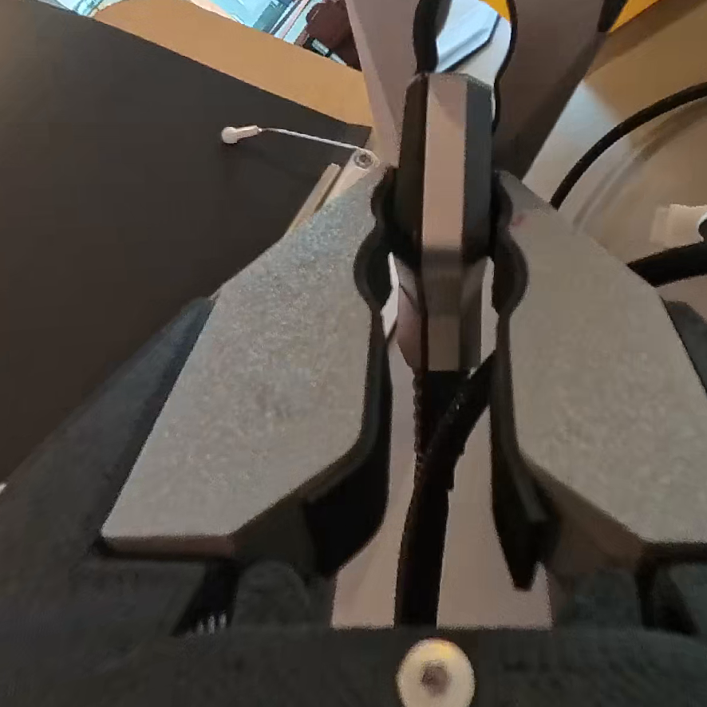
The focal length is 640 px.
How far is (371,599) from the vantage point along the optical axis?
1.063ft

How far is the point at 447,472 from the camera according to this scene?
0.128 meters

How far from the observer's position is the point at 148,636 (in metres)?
0.065

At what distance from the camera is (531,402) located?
78 millimetres

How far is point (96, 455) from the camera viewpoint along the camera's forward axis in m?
0.080

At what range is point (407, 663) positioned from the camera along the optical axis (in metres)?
0.057

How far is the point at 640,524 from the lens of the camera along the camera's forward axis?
0.066m

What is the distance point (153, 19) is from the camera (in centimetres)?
43.8
